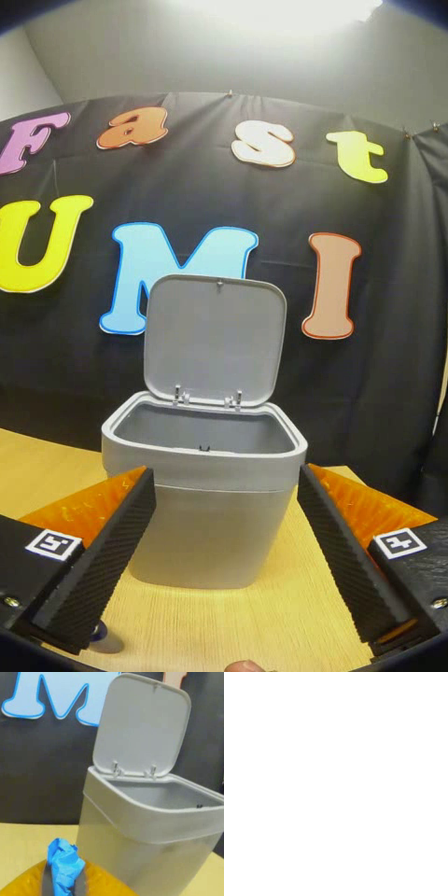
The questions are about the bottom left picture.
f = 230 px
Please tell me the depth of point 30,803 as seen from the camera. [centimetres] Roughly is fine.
74 centimetres

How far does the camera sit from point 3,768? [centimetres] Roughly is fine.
64 centimetres

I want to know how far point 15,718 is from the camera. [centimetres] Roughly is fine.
60 centimetres

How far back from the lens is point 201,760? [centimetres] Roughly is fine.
110 centimetres

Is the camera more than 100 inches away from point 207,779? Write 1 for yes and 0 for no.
0

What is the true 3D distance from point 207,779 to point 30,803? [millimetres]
912 millimetres

